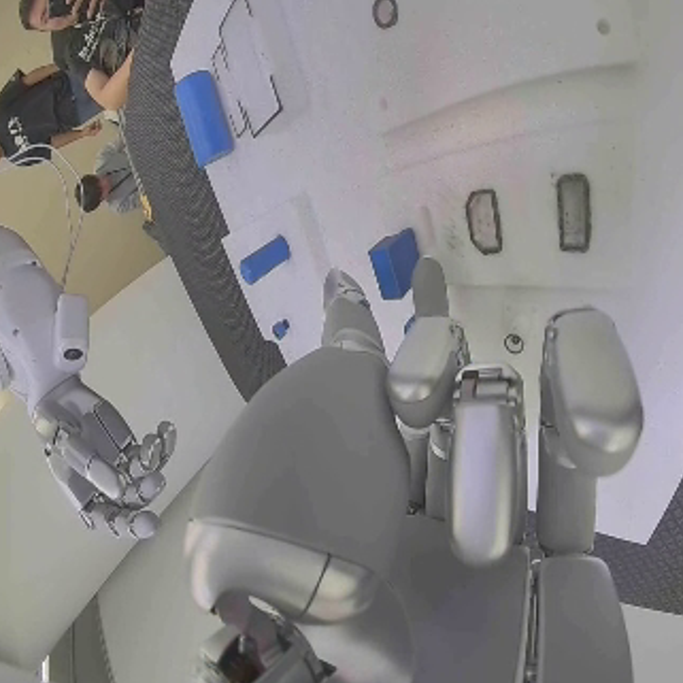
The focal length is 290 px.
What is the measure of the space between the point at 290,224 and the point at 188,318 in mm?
1301

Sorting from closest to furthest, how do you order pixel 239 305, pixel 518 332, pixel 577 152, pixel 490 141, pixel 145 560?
pixel 577 152 < pixel 490 141 < pixel 518 332 < pixel 239 305 < pixel 145 560

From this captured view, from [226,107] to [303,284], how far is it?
0.128m

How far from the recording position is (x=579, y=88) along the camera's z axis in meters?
0.059

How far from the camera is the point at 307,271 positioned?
7.96 inches

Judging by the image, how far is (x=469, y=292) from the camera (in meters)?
0.128

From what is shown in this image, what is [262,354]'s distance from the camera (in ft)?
1.344

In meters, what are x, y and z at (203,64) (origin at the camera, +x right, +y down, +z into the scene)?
(-0.123, -0.186, 0.190)

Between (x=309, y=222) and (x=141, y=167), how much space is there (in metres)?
0.467

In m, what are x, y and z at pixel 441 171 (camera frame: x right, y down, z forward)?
(0.041, -0.058, 0.108)

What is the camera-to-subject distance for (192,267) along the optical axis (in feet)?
1.486

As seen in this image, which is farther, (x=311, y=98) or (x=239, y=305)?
(x=239, y=305)

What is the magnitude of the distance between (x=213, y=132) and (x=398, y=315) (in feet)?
0.589

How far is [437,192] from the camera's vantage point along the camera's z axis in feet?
0.375

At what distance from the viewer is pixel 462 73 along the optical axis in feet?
0.271

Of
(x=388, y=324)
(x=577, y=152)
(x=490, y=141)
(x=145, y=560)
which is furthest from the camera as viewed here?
(x=145, y=560)

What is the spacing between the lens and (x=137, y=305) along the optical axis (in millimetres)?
1131

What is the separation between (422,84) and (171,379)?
4.665 ft

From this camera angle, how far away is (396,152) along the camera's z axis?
0.397 feet

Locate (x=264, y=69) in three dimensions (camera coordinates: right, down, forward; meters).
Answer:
(-0.046, -0.121, 0.132)

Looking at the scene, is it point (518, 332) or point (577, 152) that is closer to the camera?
point (577, 152)

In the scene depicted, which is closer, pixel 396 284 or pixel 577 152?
pixel 577 152

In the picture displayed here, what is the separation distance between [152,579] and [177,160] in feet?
4.755
